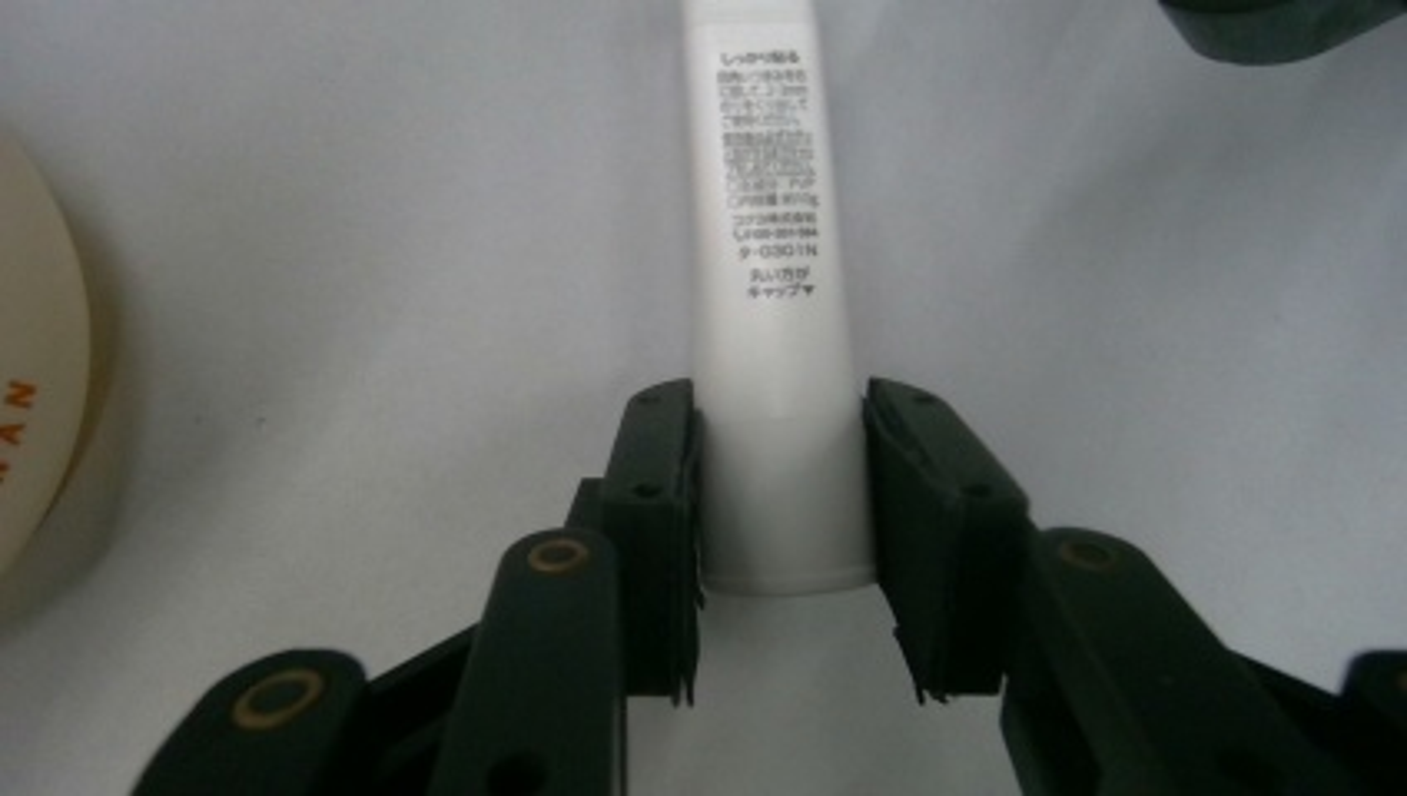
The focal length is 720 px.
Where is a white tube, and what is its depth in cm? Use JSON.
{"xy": [784, 509], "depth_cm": 7.9}
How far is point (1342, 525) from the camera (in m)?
0.112
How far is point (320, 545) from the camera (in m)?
0.107
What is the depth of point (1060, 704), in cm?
6.2
